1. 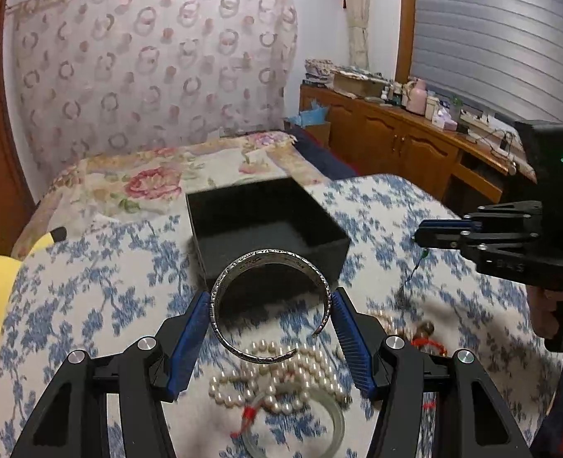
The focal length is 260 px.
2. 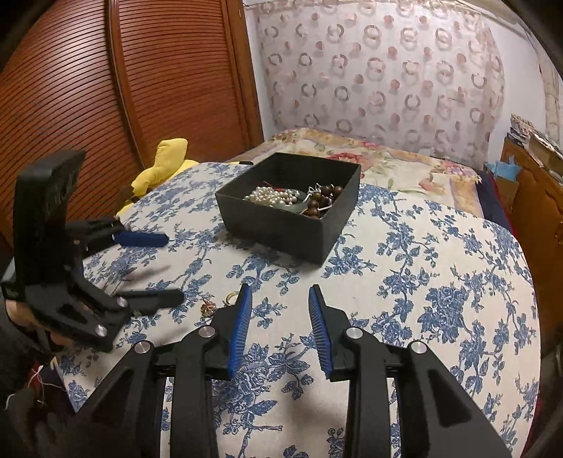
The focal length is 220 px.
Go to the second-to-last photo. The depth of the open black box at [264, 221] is 0.32 m.
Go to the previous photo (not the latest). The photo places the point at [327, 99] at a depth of 1.82 m.
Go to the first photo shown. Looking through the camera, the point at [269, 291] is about 0.21 m away.
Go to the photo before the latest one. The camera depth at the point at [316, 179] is 1.03 m.
